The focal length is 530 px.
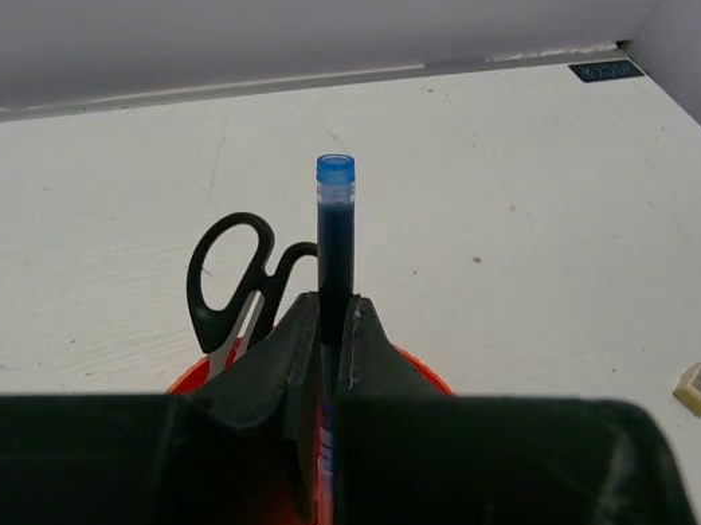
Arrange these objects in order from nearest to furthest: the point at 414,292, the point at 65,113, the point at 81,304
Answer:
the point at 81,304
the point at 414,292
the point at 65,113

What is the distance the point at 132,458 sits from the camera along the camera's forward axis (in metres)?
0.037

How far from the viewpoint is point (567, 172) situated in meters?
0.499

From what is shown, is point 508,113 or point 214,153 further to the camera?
point 508,113

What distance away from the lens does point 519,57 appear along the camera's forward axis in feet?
2.074

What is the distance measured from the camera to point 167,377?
311 millimetres

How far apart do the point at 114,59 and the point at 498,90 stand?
373 millimetres

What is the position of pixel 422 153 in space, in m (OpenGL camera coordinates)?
(0.064, 0.097, -0.470)

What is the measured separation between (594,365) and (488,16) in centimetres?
39.0

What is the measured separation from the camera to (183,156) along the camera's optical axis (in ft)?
1.342

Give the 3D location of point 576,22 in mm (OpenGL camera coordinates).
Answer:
(277, 294, -630)

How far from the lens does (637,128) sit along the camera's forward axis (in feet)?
1.869

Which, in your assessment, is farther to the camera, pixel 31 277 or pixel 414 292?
pixel 414 292

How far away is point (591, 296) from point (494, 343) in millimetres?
104

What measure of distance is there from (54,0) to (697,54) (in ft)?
2.300

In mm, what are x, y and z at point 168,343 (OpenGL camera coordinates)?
(-111, -49, -323)

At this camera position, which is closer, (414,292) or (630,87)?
(414,292)

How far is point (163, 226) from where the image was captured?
37.0 cm

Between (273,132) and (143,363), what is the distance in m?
0.222

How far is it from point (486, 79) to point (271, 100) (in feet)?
0.789

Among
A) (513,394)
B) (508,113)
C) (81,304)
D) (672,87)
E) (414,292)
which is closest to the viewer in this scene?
(81,304)

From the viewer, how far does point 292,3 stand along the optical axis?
455 millimetres

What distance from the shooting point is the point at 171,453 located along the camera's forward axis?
4.4 centimetres
